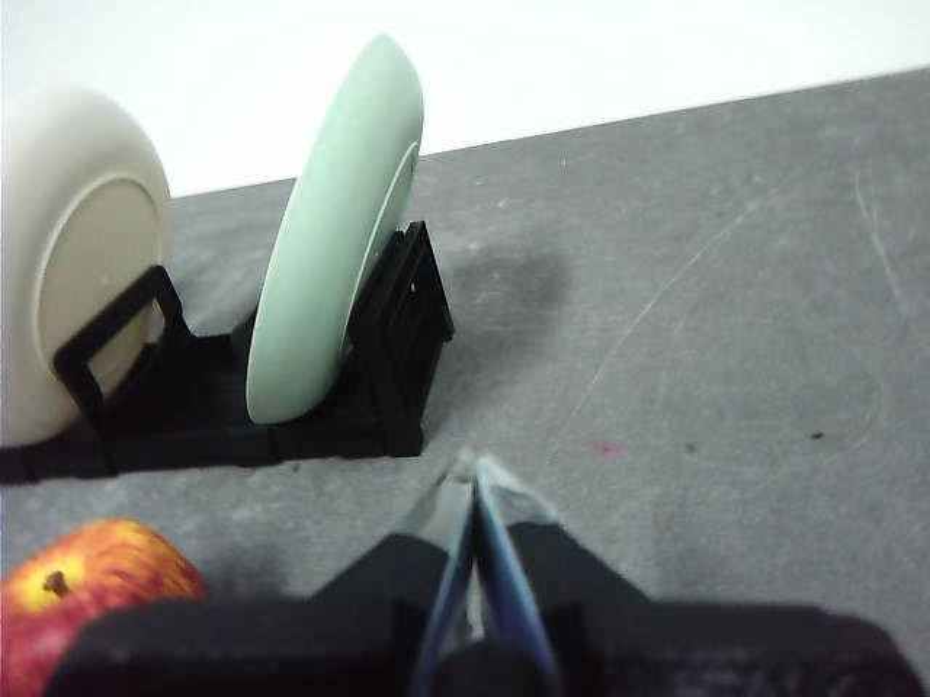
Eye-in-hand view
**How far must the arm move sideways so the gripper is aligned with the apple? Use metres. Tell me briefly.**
About 0.12 m to the left.

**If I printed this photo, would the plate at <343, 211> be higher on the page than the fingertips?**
Yes.

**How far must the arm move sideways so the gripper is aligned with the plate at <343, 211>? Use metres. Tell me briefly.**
About 0.05 m to the left.

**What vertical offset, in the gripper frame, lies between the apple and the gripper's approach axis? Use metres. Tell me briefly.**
Around 0.07 m down, I think.

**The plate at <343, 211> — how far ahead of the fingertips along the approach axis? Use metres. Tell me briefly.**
Still 0.14 m.

